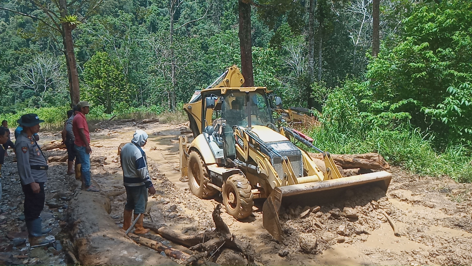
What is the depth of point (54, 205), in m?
6.438
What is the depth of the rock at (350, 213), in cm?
547.3
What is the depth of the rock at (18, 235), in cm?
509.4
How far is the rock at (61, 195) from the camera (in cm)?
698.0
